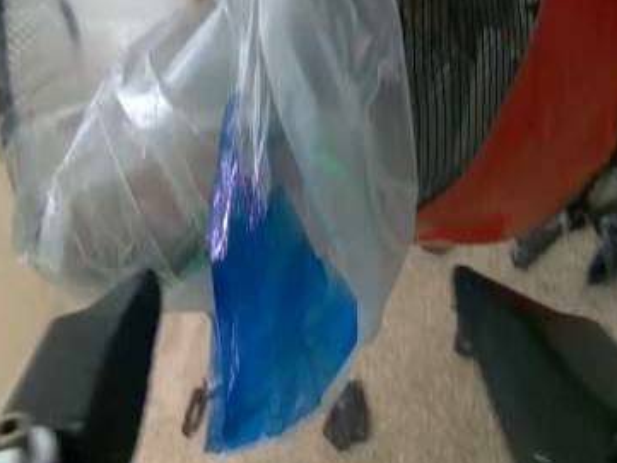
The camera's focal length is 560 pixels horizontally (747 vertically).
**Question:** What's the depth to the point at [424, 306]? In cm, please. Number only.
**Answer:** 59.9

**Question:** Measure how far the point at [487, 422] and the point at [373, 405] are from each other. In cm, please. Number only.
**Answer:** 13.5

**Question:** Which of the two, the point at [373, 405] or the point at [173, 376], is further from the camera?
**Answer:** point at [173, 376]

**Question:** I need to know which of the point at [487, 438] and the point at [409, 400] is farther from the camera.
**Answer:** point at [409, 400]

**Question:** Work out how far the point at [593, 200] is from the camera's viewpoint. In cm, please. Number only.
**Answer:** 50.4

